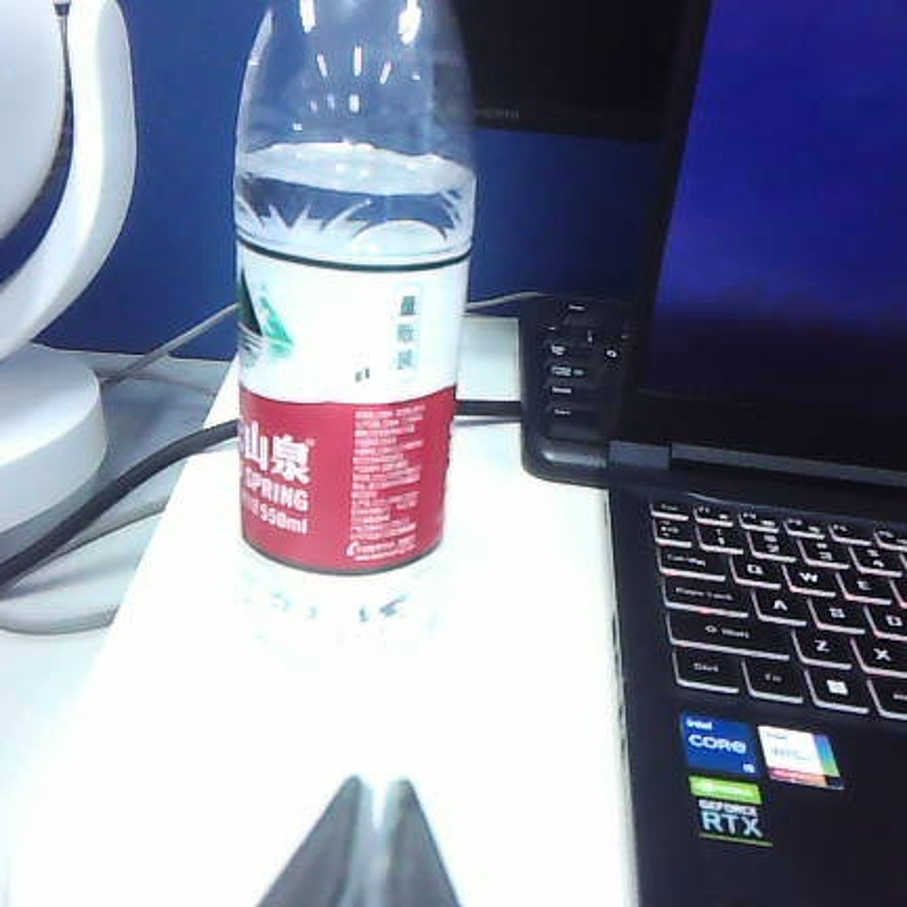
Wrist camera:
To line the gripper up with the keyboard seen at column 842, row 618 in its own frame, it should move 5.0 inches right and 5.1 inches down.
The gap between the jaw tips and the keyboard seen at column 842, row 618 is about 9.9 inches.
